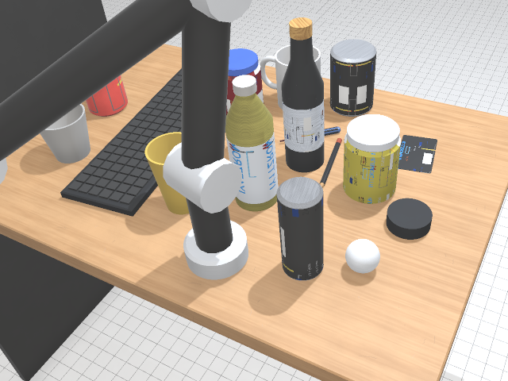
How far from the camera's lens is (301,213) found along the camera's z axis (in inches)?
24.67

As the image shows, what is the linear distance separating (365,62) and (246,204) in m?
0.304

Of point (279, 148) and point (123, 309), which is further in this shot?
point (123, 309)

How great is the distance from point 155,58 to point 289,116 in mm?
482

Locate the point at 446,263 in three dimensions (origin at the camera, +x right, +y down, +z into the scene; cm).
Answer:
(24.3, 9.2, 71.2)

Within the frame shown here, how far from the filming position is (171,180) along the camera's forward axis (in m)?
0.649

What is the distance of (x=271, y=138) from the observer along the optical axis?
746mm

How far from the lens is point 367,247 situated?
27.05 inches

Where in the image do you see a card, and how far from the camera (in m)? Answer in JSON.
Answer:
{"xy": [417, 153], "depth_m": 0.874}

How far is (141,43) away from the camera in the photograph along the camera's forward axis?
0.544 meters

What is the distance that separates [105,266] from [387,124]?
425 millimetres

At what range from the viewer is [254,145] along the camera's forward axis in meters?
0.731

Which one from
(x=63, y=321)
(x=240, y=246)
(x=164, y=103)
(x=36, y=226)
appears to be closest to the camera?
(x=240, y=246)

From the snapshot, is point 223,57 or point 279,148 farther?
point 279,148

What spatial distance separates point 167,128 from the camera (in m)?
0.953

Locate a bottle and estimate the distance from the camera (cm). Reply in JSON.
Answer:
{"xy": [302, 101], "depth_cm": 77.9}

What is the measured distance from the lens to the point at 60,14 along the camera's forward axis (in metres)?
1.165

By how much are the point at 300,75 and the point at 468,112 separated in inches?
13.74

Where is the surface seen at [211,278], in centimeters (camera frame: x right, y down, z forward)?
(-5.4, 11.2, 71.7)
